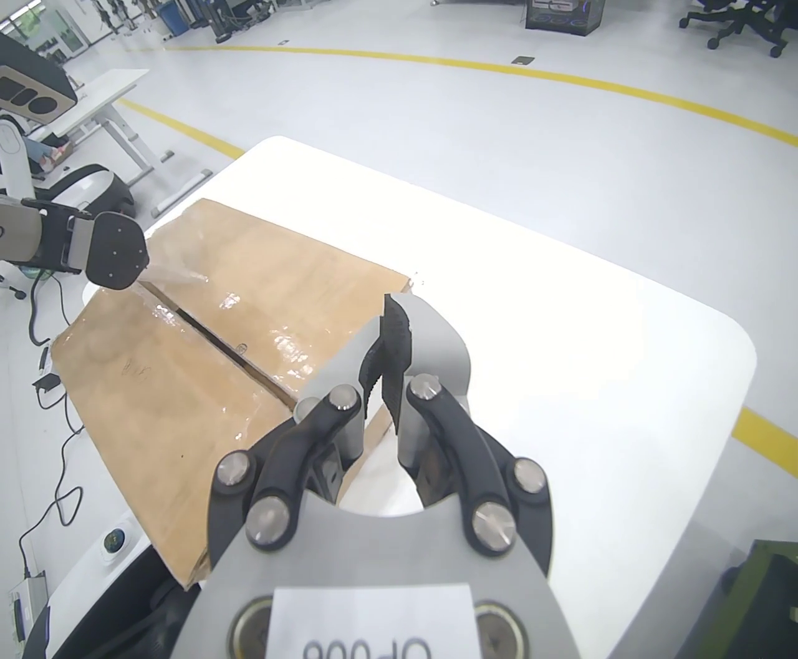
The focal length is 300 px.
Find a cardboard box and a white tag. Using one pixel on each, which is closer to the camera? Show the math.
Cardboard box: pixel (178, 369), depth ~ 23.7 cm
White tag: pixel (416, 621), depth ~ 4.6 cm
Comparison: 4.6 < 23.7
Answer: white tag
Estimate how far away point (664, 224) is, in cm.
104.6
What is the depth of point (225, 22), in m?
3.71
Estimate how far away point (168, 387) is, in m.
0.23
